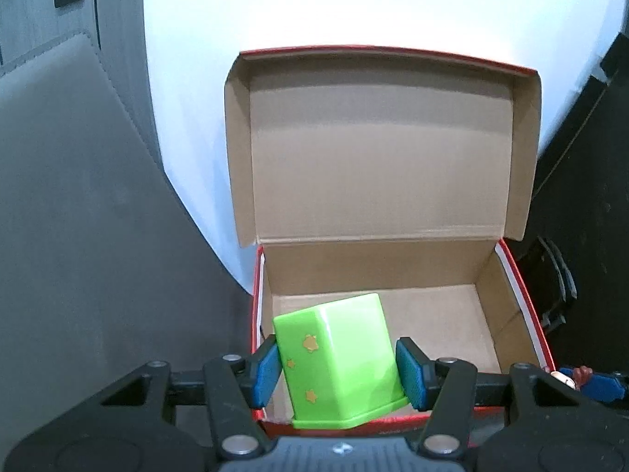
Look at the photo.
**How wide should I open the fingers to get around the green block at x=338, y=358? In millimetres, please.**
46

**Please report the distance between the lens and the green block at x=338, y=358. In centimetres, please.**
12.9

